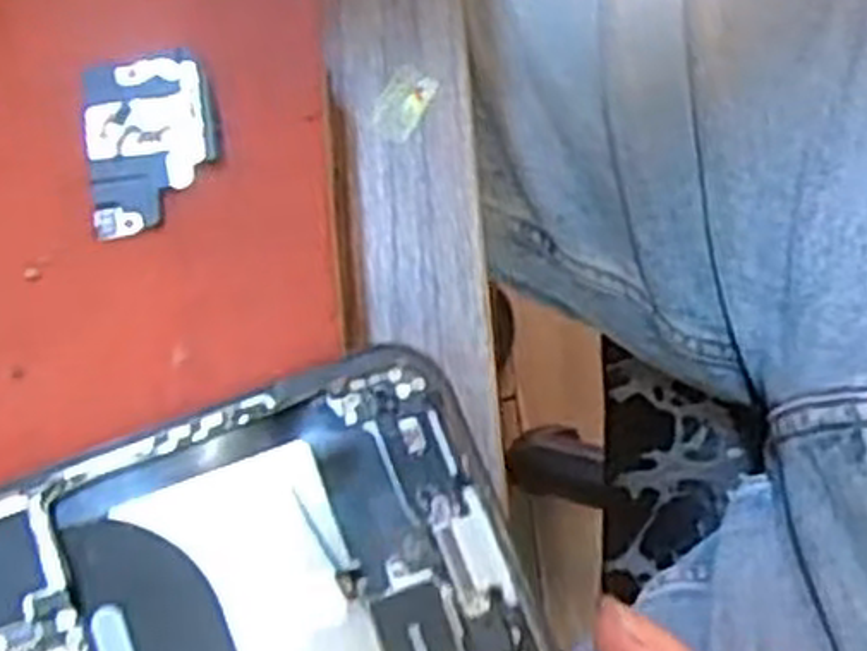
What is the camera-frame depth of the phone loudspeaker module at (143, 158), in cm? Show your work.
Edge pixels: (149, 55), (149, 233)
Real size across the view ≈ 3.0 cm
Size in pixels = 233 − 55 = 178 px
Focal length ≈ 1190 px
Distance = focal length × real size / size in pixels = 1190 × 3.0 / 178 = 20.1 cm
